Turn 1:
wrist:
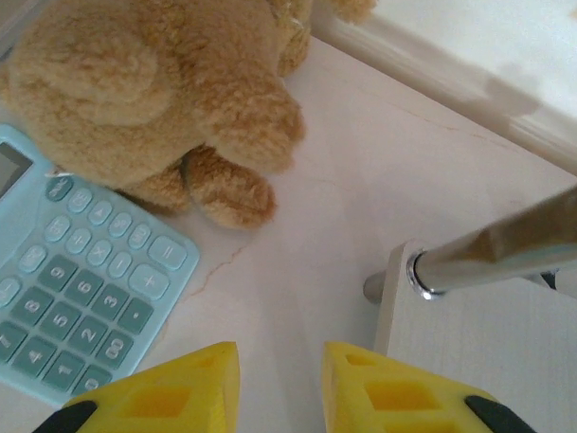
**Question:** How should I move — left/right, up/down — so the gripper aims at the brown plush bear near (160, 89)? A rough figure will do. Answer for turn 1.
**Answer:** Jog 5 cm to the left and 5 cm up.

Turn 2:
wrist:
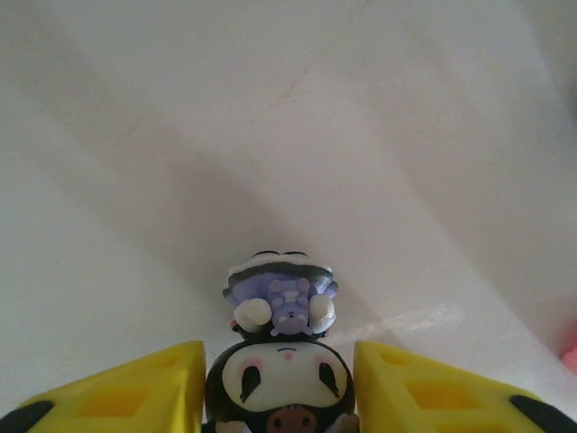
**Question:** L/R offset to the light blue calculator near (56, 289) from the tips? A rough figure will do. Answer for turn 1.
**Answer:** Something like 13 cm to the left.

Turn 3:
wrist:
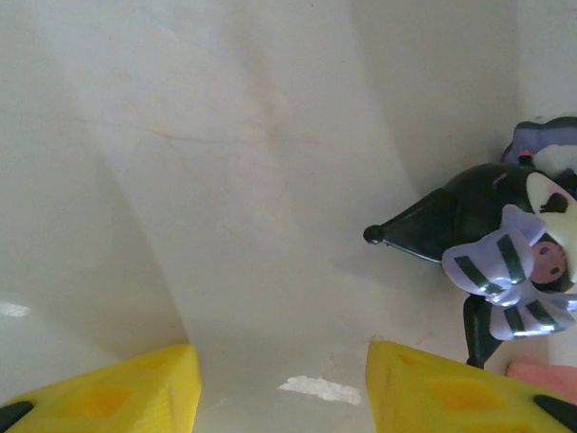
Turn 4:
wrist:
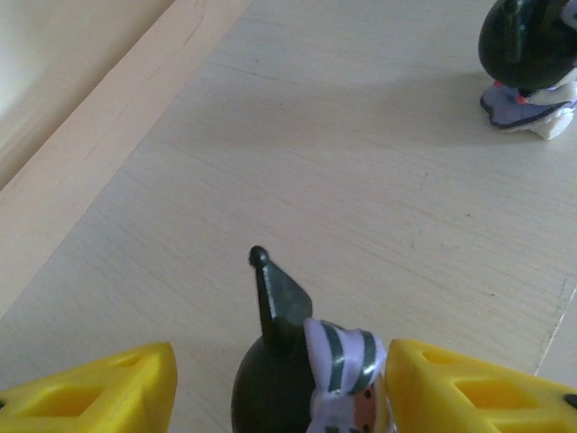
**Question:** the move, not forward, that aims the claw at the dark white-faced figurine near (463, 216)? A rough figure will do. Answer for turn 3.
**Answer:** That's 4 cm to the right and 4 cm up.

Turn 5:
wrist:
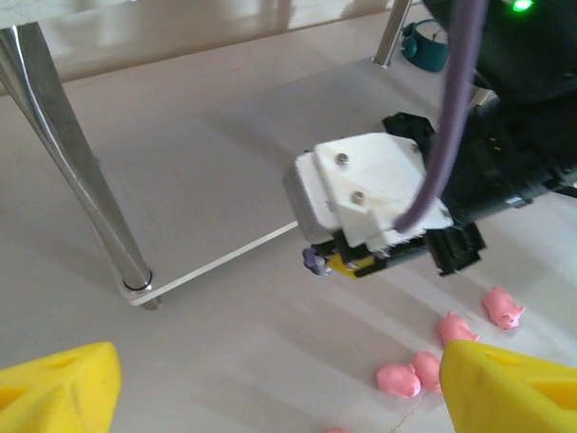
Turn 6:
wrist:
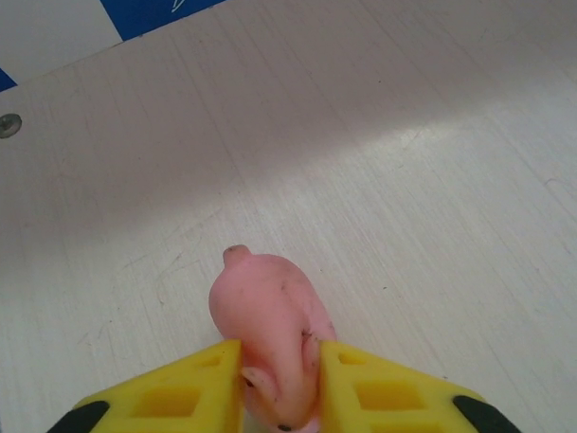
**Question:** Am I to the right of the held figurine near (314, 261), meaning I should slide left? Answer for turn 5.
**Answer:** No

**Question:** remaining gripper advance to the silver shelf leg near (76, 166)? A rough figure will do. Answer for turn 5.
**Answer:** Approximately 13 cm.

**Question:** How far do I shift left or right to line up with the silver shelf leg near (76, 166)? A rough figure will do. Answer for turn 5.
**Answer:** 11 cm to the left to line up with the silver shelf leg near (76, 166).

